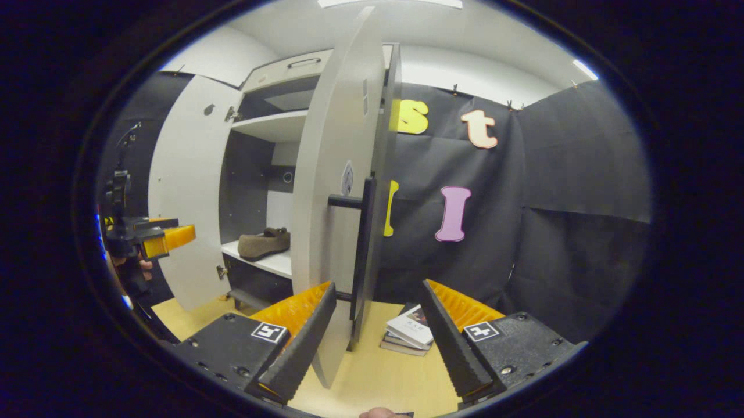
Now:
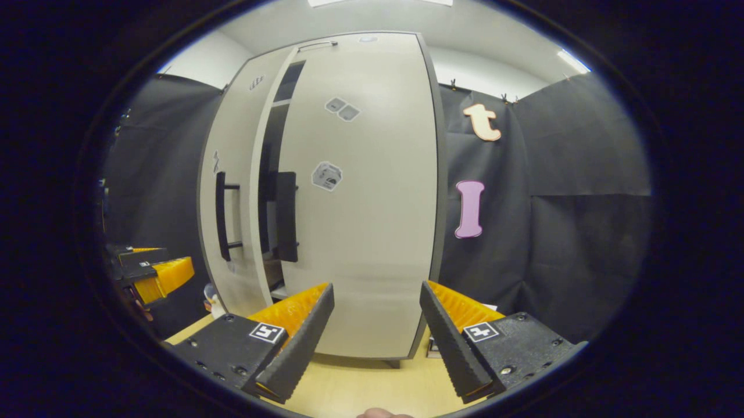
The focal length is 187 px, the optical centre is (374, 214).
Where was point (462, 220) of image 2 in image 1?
[444, 224]
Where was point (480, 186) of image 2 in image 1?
[466, 192]
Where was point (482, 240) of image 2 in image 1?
[463, 246]
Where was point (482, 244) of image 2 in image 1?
[464, 250]
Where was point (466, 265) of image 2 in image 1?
[444, 269]
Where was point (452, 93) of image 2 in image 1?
[453, 98]
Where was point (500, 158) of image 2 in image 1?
[493, 166]
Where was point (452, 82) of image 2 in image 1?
[454, 87]
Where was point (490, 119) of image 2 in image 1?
[488, 127]
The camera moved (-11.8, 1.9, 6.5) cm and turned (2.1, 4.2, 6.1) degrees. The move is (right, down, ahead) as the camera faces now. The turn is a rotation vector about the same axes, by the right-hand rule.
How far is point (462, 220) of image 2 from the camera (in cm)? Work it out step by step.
Match in image 1: (444, 224)
Lens distortion: too large to triangulate
Depth by eye ≈ 73.0 cm
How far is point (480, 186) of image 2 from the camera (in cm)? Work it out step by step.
Match in image 1: (466, 192)
Lens distortion: too large to triangulate
Depth by eye ≈ 70.2 cm
